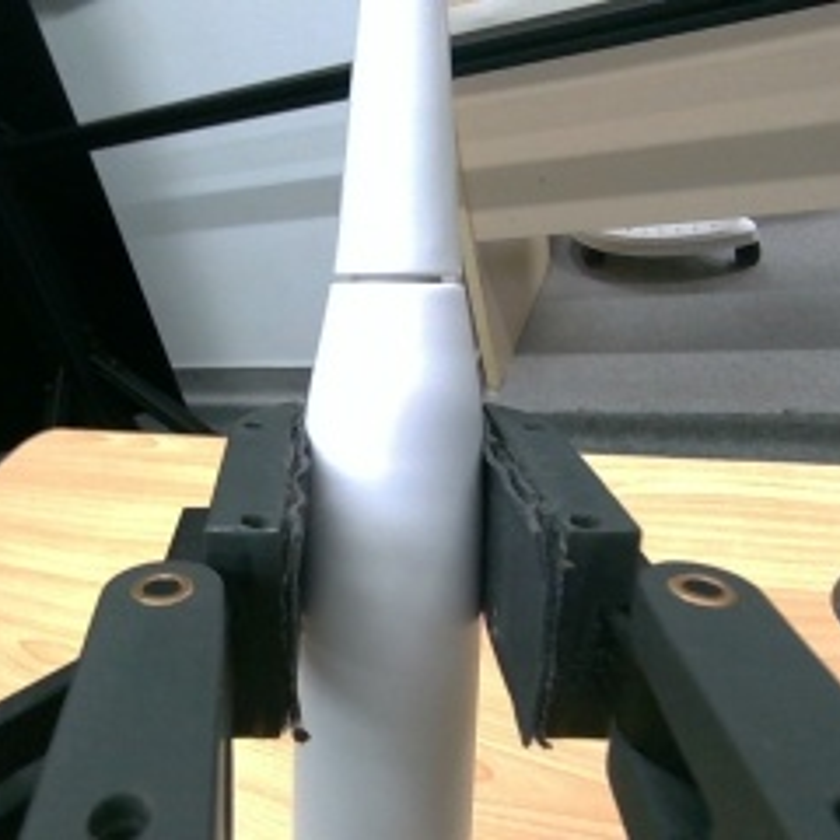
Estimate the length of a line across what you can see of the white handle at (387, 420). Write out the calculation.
Real size ≈ 2.2 cm
Edges: (305, 418), (480, 423)
Size in pixels = √((480 - 305)² + (423 - 418)²) = 175 px
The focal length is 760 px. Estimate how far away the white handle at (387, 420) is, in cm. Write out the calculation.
Depth = focal length × real size / size in pixels = 760 × 2.2 / 175 = 9.6 cm
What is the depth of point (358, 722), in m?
0.093
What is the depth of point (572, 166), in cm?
124.9
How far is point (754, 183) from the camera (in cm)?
116.1
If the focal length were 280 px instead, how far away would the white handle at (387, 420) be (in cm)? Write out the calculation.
Depth = focal length × real size / size in pixels = 280 × 2.2 / 175 = 3.5 cm
